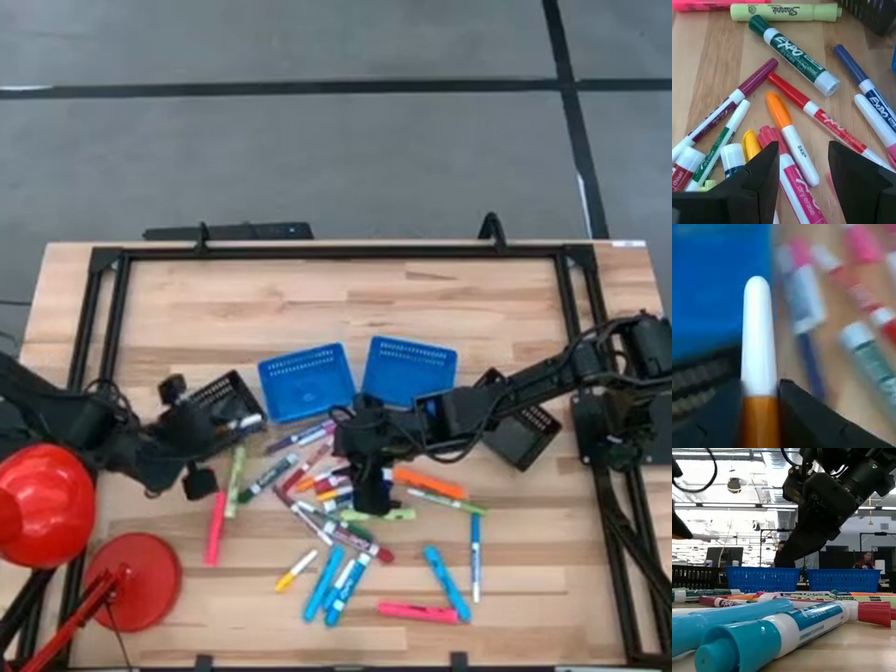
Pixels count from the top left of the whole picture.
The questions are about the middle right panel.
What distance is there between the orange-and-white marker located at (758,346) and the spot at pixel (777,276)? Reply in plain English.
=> Around 17.6 centimeters.
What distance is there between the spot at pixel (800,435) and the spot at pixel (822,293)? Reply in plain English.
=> Around 19.5 centimeters.
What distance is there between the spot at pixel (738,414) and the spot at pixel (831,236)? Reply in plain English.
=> Around 24.8 centimeters.
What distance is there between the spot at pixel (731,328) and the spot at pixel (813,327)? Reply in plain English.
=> Around 8.0 centimeters.
